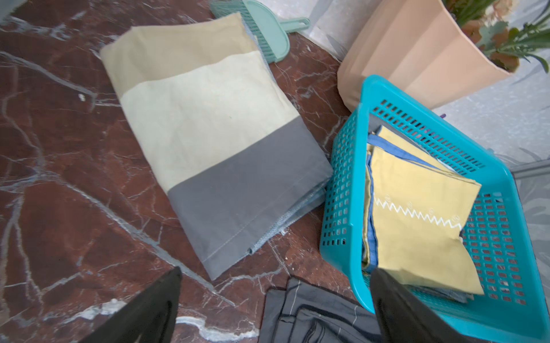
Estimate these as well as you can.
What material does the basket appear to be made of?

Perforated plastic

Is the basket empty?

No, the basket contains folded fabric.

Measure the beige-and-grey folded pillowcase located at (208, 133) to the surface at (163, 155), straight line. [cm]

5.5 cm

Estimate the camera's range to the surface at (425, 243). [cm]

29.7 cm

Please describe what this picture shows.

The picture shows a dark, veined, marble-like surface holding a folded cloth with colour-blocked bands, a teal basket containing folded fabric, a dark cloth near the bottom edge, a light green object with a handle, and a pale pink planter with a plant, with dark gripper fingers visible at the lower edge.

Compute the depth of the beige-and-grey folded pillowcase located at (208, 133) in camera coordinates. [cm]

23.5 cm

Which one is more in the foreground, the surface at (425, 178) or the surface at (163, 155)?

the surface at (163, 155)

